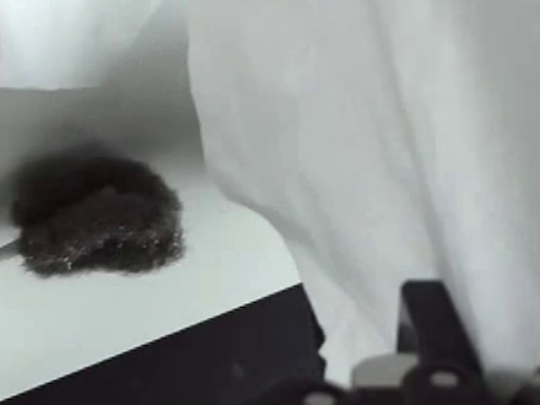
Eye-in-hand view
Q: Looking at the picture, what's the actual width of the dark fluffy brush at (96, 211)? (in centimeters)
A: 9.3 cm, roughly.
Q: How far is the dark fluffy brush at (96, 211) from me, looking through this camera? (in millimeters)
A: Depth: 496 mm.
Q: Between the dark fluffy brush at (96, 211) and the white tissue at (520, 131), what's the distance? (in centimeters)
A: Roughly 37.9 cm in a straight line.
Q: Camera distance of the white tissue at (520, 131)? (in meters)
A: About 0.143 m from the camera.
